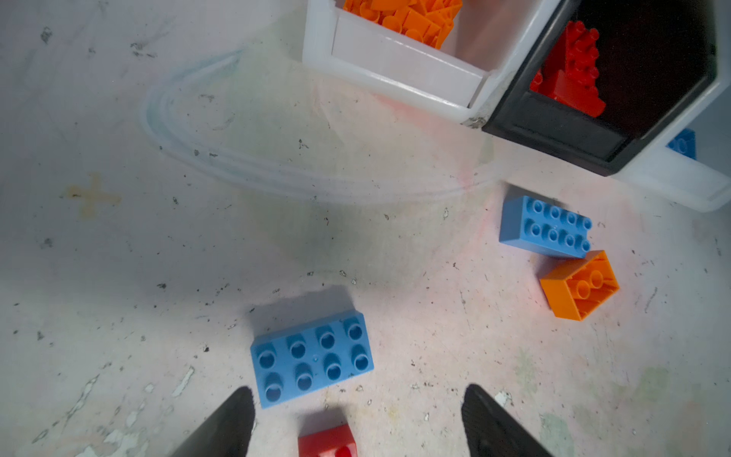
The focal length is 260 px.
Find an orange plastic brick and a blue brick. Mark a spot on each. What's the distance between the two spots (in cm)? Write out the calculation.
Orange plastic brick: pixel (580, 284), depth ≈ 19.5 cm
Blue brick: pixel (305, 357), depth ≈ 13.6 cm
Gap across the image ≈ 20.0 cm
Depth gap = 19.5 - 13.6 = 5.9 cm
Distance = sqrt(gap across the image^2 + depth gap^2) = sqrt(20.0^2 + 5.9^2) = 20.9 cm
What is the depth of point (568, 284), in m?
0.20
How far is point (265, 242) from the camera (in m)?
0.16
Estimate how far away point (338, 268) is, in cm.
16.6
